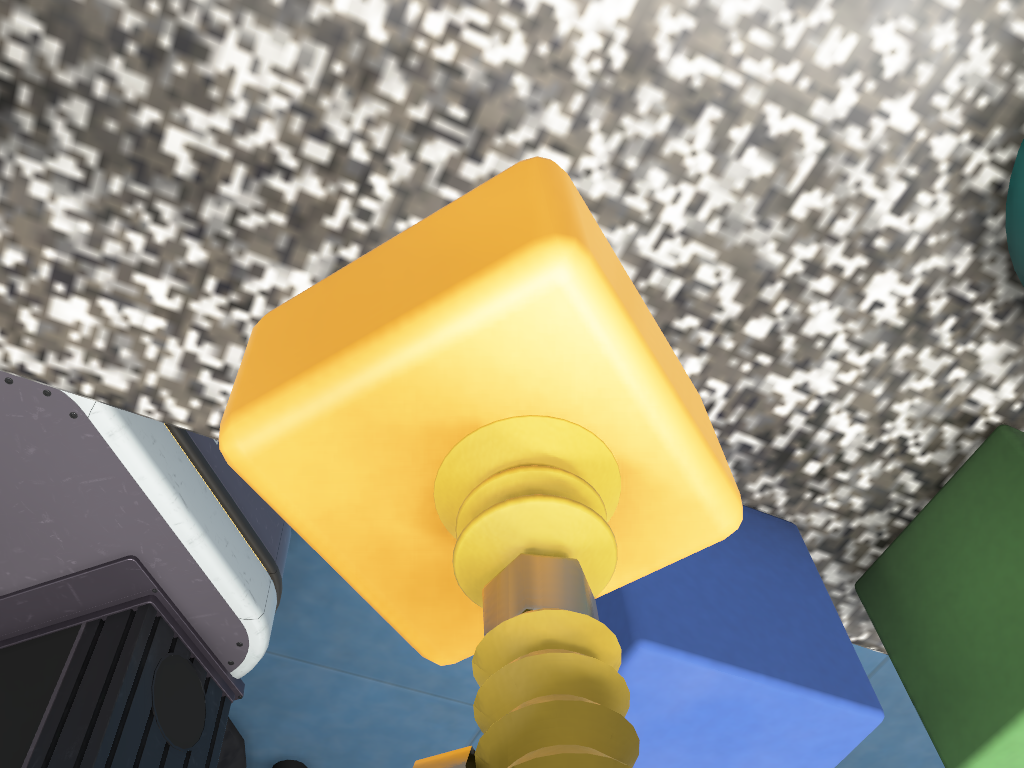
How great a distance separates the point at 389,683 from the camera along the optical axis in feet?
5.38

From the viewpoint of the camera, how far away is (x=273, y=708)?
5.435 ft

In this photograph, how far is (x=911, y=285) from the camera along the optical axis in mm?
307

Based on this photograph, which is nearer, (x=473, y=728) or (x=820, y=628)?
(x=820, y=628)

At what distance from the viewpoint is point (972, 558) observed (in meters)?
0.33

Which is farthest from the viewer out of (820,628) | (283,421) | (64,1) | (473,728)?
(473,728)

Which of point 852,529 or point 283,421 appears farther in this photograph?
point 852,529

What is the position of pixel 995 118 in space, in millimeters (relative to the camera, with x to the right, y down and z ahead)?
(143, -79, 277)

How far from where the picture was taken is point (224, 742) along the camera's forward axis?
1.65m

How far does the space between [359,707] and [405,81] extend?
1.57 m

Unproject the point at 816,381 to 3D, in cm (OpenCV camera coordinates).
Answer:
(10.6, -0.1, 32.5)

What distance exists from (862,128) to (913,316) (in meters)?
0.07

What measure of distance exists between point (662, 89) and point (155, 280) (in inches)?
6.41

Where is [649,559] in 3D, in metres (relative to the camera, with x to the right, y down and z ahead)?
(0.019, 0.025, 0.132)

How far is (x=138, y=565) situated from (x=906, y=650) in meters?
0.98

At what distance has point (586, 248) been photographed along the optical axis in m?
0.11

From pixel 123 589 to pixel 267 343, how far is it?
3.672 ft

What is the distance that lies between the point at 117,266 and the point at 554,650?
237 millimetres

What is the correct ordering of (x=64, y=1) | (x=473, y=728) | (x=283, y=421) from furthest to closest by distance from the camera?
(x=473, y=728) > (x=64, y=1) > (x=283, y=421)

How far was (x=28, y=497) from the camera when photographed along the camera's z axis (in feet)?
3.46

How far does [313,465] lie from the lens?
0.392 ft

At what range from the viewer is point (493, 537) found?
10.9 cm

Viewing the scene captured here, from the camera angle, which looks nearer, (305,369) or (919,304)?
(305,369)
